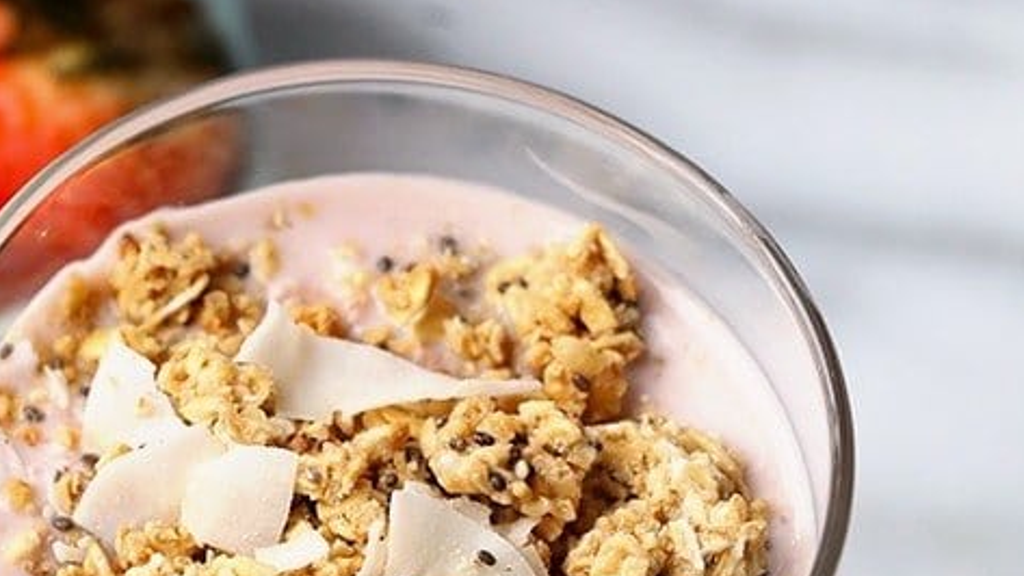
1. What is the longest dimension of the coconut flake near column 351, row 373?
0.025 m
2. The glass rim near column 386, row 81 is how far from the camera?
0.463 m
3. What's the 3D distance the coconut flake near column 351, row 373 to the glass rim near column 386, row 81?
0.035 m
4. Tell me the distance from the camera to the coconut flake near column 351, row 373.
0.441 m
